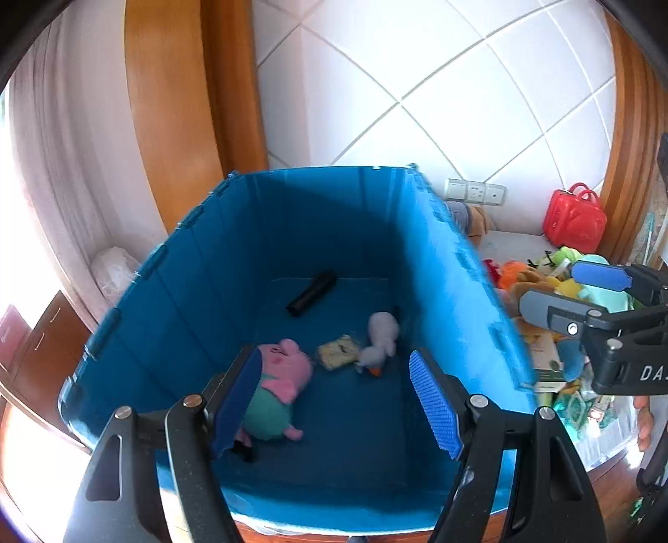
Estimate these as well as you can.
Q: With the yellow sponge toy at (338, 351) as the goal, is the required motion of the deep blue bin at (200, 267) to the left or to the right in the image?
A: right
Q: To drag the yellow sponge toy at (338, 351) across to the deep blue bin at (200, 267), does it go up or down in the image?
A: up
Q: To drag the deep blue bin at (200, 267) across to the pink pig plush at (279, 388), does it go up or down in the image?
A: down
Q: Which side of the white goose plush at (380, 338) is the deep blue bin at (200, 267) on in the image, left or right?
A: left
Q: which direction in depth does the black cylinder at (311, 292) travel to get to the pink pig plush at (279, 388): farther from the camera or closer to it?
A: closer
Q: Would a person carrying the pink pig plush at (279, 388) over to the white goose plush at (380, 338) have to move it toward the right or the left side of the photo?
A: right
